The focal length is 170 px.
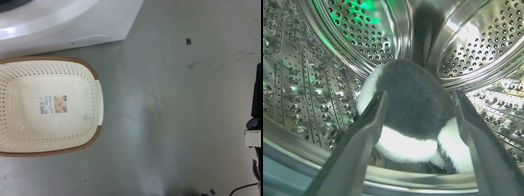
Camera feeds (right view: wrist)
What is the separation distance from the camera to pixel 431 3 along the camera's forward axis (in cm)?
32.7

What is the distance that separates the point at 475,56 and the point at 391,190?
33.6 centimetres

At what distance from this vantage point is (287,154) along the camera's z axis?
0.487ft

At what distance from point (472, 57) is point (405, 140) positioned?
11.27 inches

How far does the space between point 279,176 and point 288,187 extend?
0.010 meters

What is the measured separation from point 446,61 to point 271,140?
356 millimetres

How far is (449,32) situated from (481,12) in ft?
0.261

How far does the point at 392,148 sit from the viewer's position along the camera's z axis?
0.191 meters

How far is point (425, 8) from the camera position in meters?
0.335

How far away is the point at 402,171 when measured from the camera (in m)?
0.182

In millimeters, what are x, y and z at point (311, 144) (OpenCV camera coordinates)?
(-72, 42, 165)

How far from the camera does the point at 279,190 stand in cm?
13.4

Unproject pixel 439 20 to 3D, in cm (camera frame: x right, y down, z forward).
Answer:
(10.1, -17.3, 34.6)

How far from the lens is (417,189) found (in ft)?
0.538

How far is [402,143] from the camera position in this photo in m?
0.192

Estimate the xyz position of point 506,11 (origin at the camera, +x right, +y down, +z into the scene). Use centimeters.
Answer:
(24.2, -18.5, 30.4)

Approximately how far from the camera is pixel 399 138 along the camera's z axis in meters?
0.192
